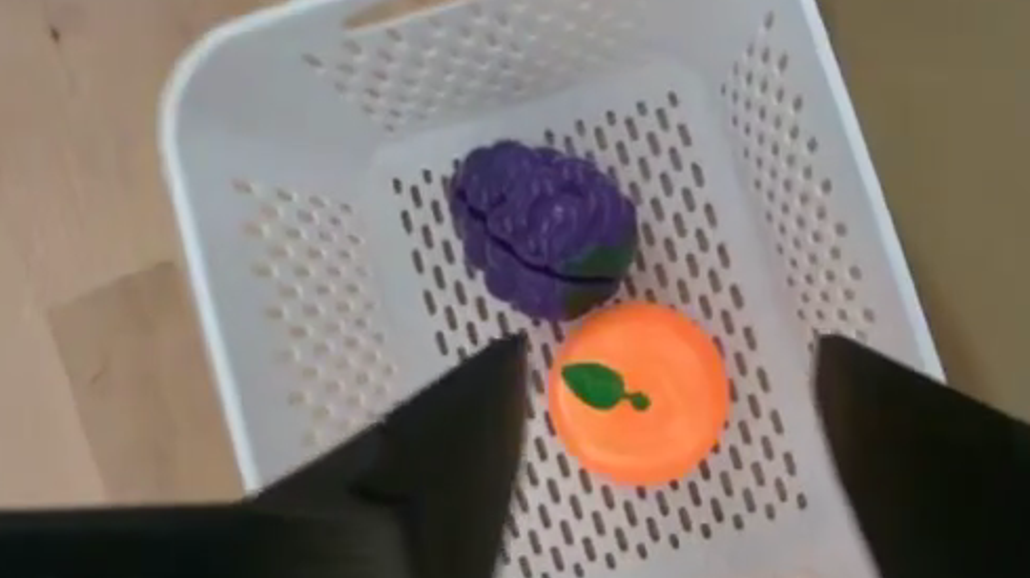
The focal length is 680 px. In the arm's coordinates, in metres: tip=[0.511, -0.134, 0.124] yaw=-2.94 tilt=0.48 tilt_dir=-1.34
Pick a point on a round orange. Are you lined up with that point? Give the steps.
Round orange: at (640, 394)
Going straight down, the gripper lands at: (661, 359)
Error right in the image ≈ -0.006 m
Error up in the image ≈ -0.010 m
Image right, in the arm's axes = (cos(yaw), sin(yaw)) = (cos(-2.94), sin(-2.94)) = (-0.980, -0.200)
Image up, in the arm's axes = (-sin(yaw), cos(yaw)) = (0.200, -0.980)
Move = error right * image right + error up * image up = -0.006 * (-0.980, -0.200) + (-0.010) * (0.200, -0.980) = (0.004, 0.011) m
Target = tip + move = (0.511, -0.134) + (0.004, 0.011) = (0.515, -0.123) m
Length of the move = sqrt(0.004^2 + 0.011^2) = 0.012 m
Lined up (within 0.02 m)? 0.012 < 0.02, so yes
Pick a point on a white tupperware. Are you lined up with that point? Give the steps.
White tupperware: at (234, 267)
Going straight down, the gripper lands at: (661, 359)
Error right in the image ≈ -0.100 m
Error up in the image ≈ 0.021 m
Image right, in the arm's axes = (cos(yaw), sin(yaw)) = (cos(-2.94), sin(-2.94)) = (-0.980, -0.200)
Image up, in the arm's axes = (-sin(yaw), cos(yaw)) = (0.200, -0.980)
Move = error right * image right + error up * image up = -0.100 * (-0.980, -0.200) + 0.021 * (0.200, -0.980) = (0.102, -0.001) m
Target = tip + move = (0.511, -0.134) + (0.102, -0.001) = (0.613, -0.135) m
Length of the move = sqrt(0.102^2 + (-0.001)^2) = 0.102 m
Lined up (within 0.02 m)? 0.102 >= 0.02, so no
